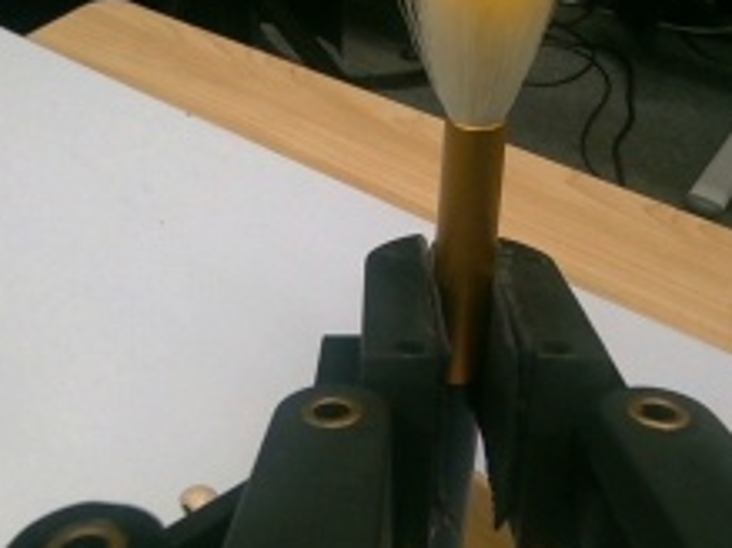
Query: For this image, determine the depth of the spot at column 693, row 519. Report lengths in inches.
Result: The spot at column 693, row 519 sits about 2.1 inches away.
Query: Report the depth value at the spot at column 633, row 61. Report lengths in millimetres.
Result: 1671 millimetres.
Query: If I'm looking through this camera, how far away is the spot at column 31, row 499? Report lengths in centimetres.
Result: Its depth is about 27.0 centimetres.
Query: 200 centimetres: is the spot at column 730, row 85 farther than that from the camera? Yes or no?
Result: No.
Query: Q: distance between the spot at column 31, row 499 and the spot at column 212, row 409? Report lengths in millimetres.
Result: Straight line: 72 millimetres.
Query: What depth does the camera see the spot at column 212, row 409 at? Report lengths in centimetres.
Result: The depth is 29.3 centimetres.
